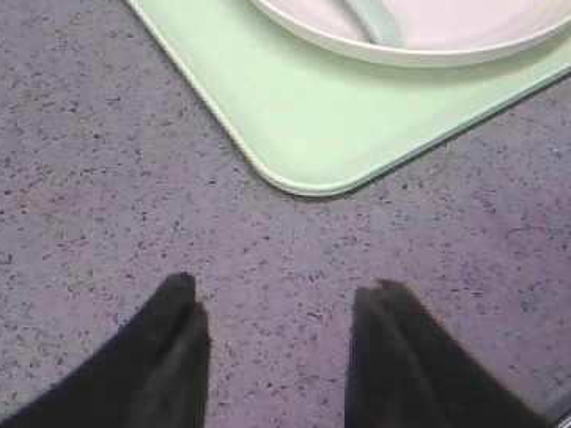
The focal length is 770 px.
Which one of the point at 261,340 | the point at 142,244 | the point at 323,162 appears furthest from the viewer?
the point at 323,162

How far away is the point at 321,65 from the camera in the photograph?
0.397m

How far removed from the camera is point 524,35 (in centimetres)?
40.3

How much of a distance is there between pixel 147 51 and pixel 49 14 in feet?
0.209

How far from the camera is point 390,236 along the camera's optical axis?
1.124 ft

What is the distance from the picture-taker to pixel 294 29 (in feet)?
1.244

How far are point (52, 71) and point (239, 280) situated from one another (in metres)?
0.160

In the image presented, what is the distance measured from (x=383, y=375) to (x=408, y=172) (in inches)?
10.39

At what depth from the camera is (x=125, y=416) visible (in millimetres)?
78

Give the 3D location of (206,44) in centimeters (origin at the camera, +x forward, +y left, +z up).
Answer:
(40.6, 4.2, 9.0)

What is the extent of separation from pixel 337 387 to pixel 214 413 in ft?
0.156

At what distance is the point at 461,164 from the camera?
1.201 feet

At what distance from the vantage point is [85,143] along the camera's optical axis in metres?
0.372

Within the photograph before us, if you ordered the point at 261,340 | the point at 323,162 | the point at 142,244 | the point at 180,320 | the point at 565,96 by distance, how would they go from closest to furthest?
the point at 180,320 < the point at 261,340 < the point at 142,244 < the point at 323,162 < the point at 565,96

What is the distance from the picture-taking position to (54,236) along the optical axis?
34.2 cm

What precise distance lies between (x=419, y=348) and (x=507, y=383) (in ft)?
0.734

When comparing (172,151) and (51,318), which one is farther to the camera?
(172,151)

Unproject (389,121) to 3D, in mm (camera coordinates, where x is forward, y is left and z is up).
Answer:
(376, -51, 45)

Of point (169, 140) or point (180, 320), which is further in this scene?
point (169, 140)

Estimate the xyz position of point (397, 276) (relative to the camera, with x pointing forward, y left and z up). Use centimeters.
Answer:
(33.2, -4.8, -2.6)

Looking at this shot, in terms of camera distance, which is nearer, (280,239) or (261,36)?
(280,239)

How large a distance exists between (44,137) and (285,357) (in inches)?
6.41

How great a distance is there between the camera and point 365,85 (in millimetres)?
390
